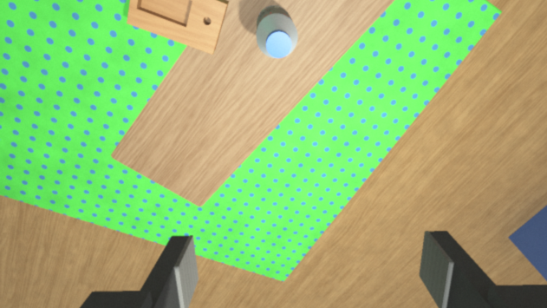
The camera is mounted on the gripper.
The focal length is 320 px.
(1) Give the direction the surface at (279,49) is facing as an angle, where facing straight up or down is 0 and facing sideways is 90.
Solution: 0 degrees
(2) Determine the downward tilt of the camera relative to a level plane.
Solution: 58 degrees
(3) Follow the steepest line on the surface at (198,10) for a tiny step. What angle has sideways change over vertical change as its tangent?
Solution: 90 degrees
